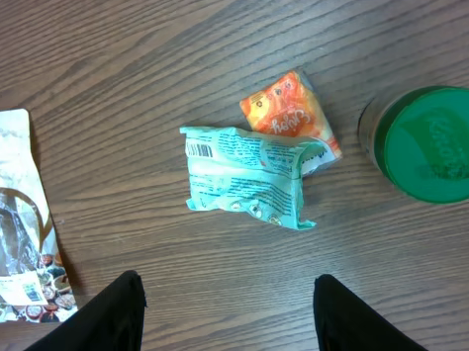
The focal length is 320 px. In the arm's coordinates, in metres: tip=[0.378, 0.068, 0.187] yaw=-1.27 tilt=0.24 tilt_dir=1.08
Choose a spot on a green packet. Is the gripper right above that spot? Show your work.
Green packet: pixel (242, 162)
Spot straight below the gripper: (271, 167)
Gap right in the picture ≈ -0.024 m
Gap up in the picture ≈ 0.001 m
Picture right, in the arm's axes = (cos(yaw), sin(yaw)) = (cos(-1.27), sin(-1.27)) = (0.296, -0.955)
Picture up, in the arm's axes = (-sin(yaw), cos(yaw)) = (0.955, 0.296)
Move = gap right · picture right + gap up · picture up = -0.024 · (0.296, -0.955) + 0.001 · (0.955, 0.296) = (-0.006, 0.023) m
Goal = tip + move = (0.378, 0.068) + (-0.006, 0.023) = (0.372, 0.091) m
Length of the move = √((-0.006)² + 0.023²) = 0.024 m
Lined up (within 0.02 m)? 0.024 ≥ 0.02, so no
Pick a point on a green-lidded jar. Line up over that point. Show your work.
Green-lidded jar: pixel (435, 132)
Spot straight below the gripper: (271, 167)
Gap right in the picture ≈ 0.091 m
Gap up in the picture ≈ 0.034 m
Picture right, in the arm's axes = (cos(yaw), sin(yaw)) = (cos(-1.27), sin(-1.27)) = (0.296, -0.955)
Picture up, in the arm's axes = (-sin(yaw), cos(yaw)) = (0.955, 0.296)
Move = gap right · picture right + gap up · picture up = 0.091 · (0.296, -0.955) + 0.034 · (0.955, 0.296) = (0.059, -0.077) m
Goal = tip + move = (0.378, 0.068) + (0.059, -0.077) = (0.437, -0.009) m
Length of the move = √(0.059² + (-0.077)²) = 0.097 m
Lined up to begin with (within 0.02 m)? 0.097 ≥ 0.02, so no
